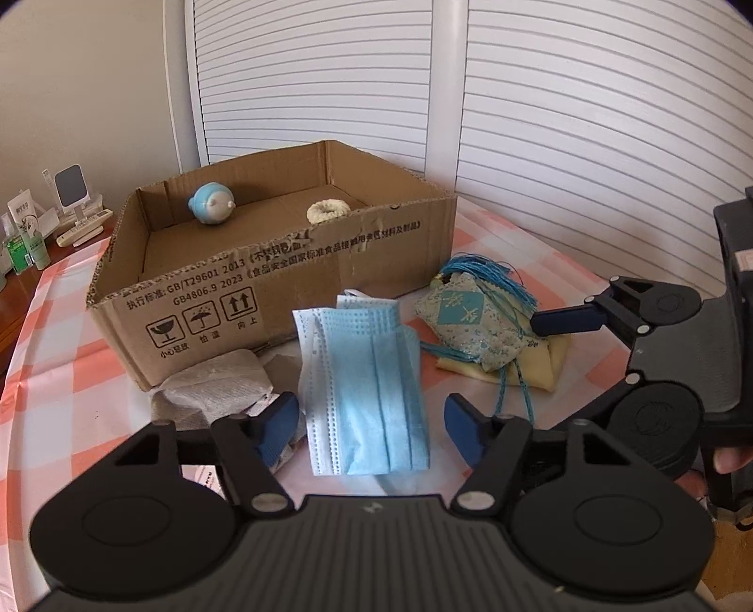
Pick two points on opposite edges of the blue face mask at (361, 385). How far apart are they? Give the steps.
True span ≈ 5.0 cm
Edges: (299, 391), (420, 380)
Apparent span = sqrt((420 - 299)^2 + (391 - 380)^2) = 121 px
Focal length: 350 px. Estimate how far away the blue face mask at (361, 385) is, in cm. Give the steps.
Distance from the camera = focal length * true span / apparent span = 350 * 5.0 / 121 = 14.5 cm
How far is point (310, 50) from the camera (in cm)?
50.5
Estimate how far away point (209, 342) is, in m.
0.206
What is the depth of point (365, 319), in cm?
14.0
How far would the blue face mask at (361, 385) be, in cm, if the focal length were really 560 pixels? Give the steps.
Distance from the camera = focal length * true span / apparent span = 560 * 5.0 / 121 = 23.1 cm
